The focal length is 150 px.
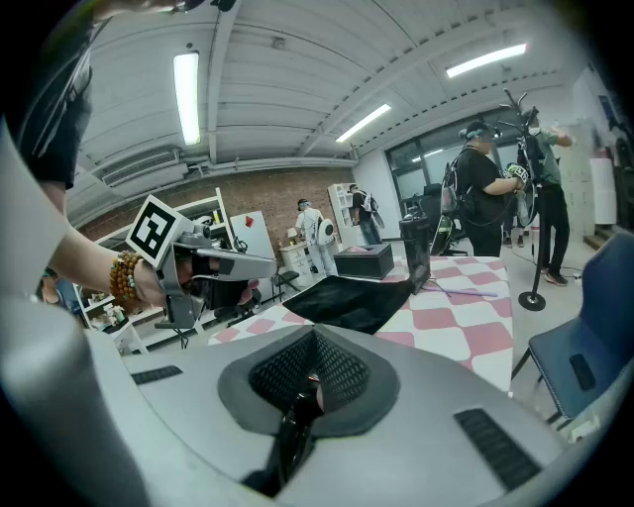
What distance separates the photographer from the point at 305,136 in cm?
266.3

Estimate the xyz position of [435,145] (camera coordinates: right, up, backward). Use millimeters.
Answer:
(2785, 2492, -2468)

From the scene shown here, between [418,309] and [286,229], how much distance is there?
121.65 inches

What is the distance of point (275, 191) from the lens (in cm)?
306.3

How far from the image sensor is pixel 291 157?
113.27 inches

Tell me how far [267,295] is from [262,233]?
1.03 m

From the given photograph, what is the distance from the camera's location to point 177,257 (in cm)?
13.0

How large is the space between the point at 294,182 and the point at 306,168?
0.55 metres

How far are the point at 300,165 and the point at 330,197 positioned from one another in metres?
1.10

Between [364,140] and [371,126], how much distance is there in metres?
0.60

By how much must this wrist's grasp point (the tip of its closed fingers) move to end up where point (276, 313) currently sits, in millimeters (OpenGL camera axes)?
(-119, -148, -356)

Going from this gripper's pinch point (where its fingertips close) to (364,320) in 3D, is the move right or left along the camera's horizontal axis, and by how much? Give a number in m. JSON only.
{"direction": "right", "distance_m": 0.120}

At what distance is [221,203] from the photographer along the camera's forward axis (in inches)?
78.84

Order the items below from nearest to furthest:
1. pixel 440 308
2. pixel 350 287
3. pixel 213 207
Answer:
pixel 440 308 → pixel 350 287 → pixel 213 207

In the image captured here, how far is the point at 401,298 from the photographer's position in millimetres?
351

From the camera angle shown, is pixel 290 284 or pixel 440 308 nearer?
pixel 440 308

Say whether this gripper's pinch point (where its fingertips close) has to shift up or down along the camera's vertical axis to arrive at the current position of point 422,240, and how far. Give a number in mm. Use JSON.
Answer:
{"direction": "up", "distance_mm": 87}

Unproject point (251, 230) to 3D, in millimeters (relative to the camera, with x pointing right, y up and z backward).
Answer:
(-1026, 351, -2268)

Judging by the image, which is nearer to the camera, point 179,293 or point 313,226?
point 179,293

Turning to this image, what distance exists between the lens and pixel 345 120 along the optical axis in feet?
7.58

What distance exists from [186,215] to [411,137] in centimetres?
511.3

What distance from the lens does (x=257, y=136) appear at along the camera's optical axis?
218.1cm

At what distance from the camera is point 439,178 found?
106.31 inches

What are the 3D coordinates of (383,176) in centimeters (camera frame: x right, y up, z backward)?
(187.7, 207.4, -364.8)

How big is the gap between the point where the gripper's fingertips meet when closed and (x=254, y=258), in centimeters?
10.5

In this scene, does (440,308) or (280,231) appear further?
(280,231)

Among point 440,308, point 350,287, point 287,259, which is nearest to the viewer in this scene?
point 440,308
